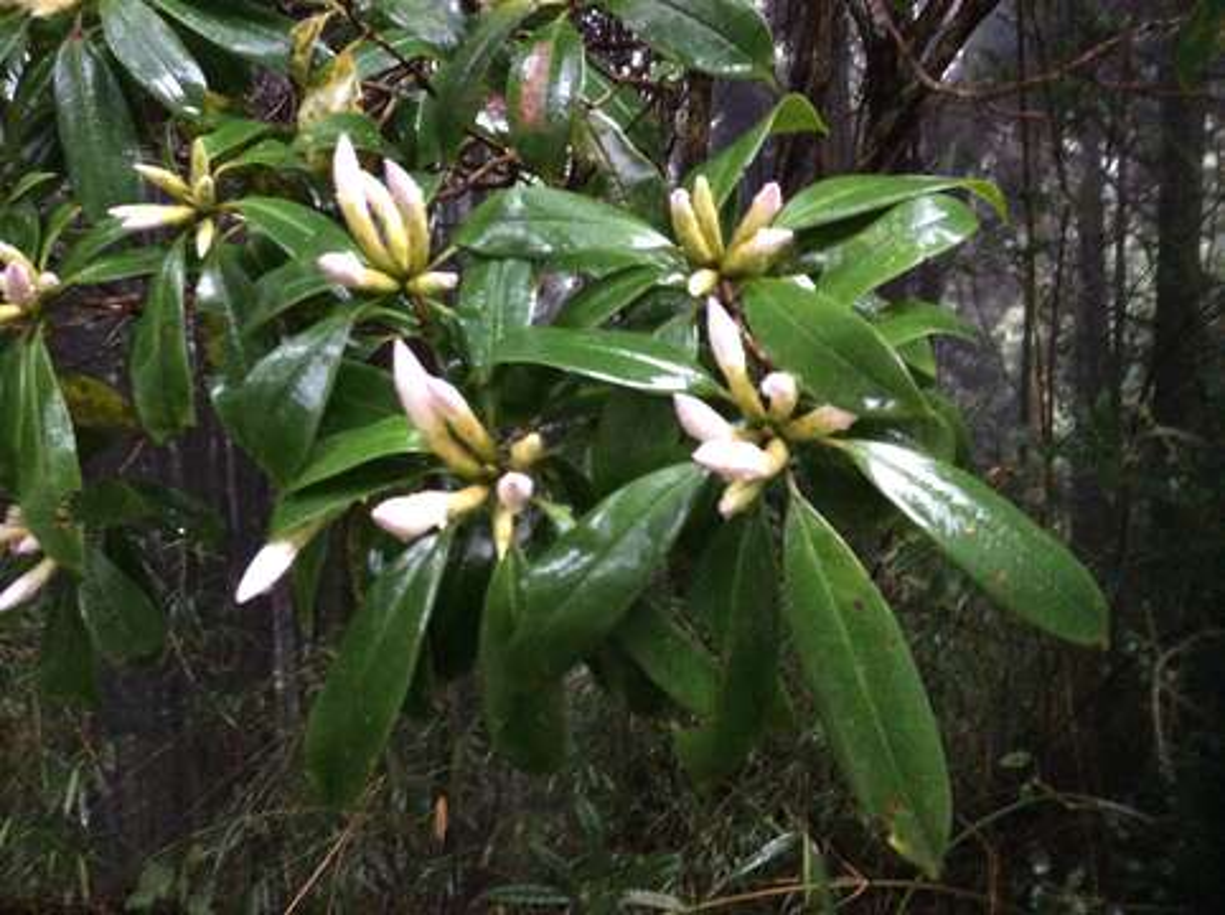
[request] The pale bud sheath at (151, 217): how wide, in centimetres?
[reply] 0.8 cm
[request] Guess the length of the green leaf at (865, 692).
A. 20.3 cm
B. 10.8 cm
[reply] B.
[request] How much length does the pale bud sheath at (151, 217) have?
A. 2.7 cm
B. 5.5 cm
[reply] A.
[request] Tell me the actual length of the pink-tinged flower bud at (357, 204).
A. 7.8 cm
B. 4.0 cm
[reply] B.
